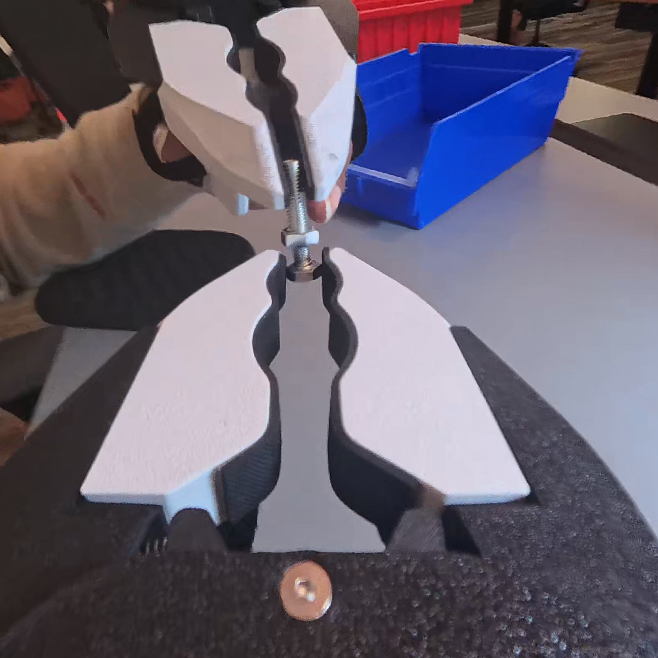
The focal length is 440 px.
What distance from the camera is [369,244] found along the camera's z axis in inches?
15.76

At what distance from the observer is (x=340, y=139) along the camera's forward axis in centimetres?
12.1

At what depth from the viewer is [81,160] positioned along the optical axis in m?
0.286

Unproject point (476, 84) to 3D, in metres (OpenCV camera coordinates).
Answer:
(0.191, -0.325, 0.553)

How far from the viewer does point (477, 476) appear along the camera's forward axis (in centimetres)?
7.0

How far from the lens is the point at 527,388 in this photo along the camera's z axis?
0.277 feet

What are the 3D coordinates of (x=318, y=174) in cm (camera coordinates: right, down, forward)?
(-0.3, -4.3, 11.4)

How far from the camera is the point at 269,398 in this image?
0.080 metres

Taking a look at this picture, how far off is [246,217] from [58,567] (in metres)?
0.433

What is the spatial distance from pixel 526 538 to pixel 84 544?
58 millimetres

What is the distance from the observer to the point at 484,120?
381 mm

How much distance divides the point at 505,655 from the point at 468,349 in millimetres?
52

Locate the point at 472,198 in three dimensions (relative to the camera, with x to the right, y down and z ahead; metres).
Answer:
(0.145, -0.138, 0.446)

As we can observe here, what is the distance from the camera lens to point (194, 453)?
7.0cm

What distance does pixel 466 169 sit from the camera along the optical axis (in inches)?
16.19

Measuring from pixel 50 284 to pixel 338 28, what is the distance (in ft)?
1.023

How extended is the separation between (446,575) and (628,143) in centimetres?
62.1

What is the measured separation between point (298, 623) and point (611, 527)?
0.144 ft
